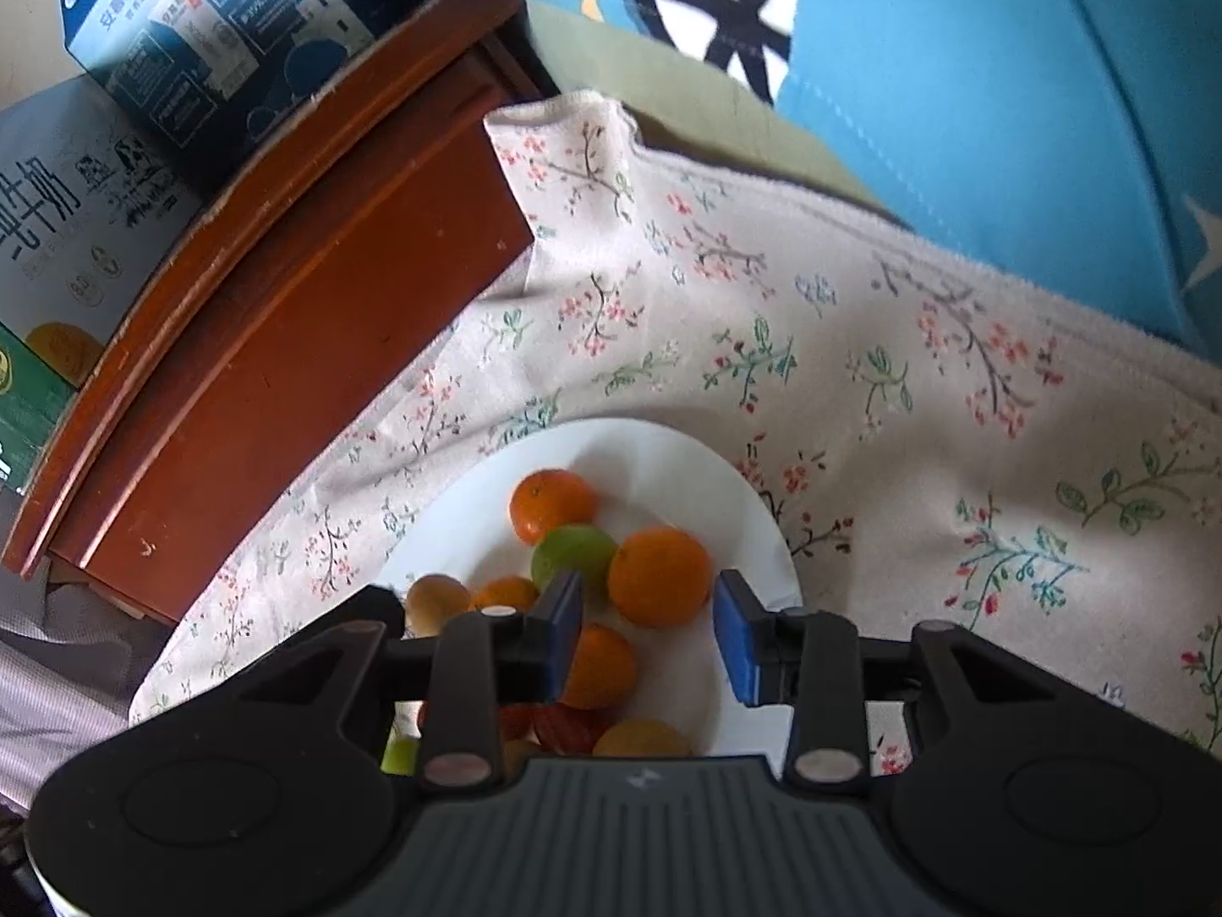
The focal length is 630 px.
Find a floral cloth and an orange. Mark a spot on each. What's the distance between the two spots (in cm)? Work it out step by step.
Floral cloth: at (957, 442), depth ≈ 16.0 cm
Orange: at (661, 568), depth ≈ 18.7 cm
Offset in the image plane ≈ 9.0 cm
Depth offset = 18.7 - 16.0 = 2.7 cm
Straight-line distance = √(offset in the image plane² + depth offset²) = √(9.0² + 2.7²) = 9.4 cm
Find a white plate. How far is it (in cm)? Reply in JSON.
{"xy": [648, 472], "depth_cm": 23.3}
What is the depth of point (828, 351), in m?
0.21
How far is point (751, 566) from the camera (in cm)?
19.0
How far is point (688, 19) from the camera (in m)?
0.14
